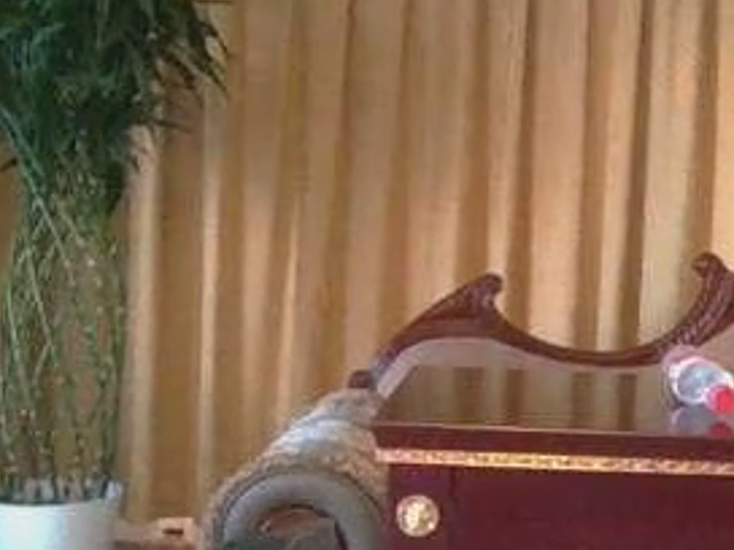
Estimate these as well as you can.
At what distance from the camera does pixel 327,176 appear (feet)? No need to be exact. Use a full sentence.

In camera coordinates, pixel 327,176 has a depth of 11 ft.

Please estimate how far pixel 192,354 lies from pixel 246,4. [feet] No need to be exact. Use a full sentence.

Pixel 192,354 and pixel 246,4 sit about 3 ft from each other.

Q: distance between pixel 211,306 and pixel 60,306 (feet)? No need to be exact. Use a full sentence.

As the crow flies, pixel 211,306 to pixel 60,306 is 2 ft.

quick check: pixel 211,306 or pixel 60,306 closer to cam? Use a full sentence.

Comparing how far pixel 211,306 and pixel 60,306 are from the camera, the nearer is pixel 60,306.

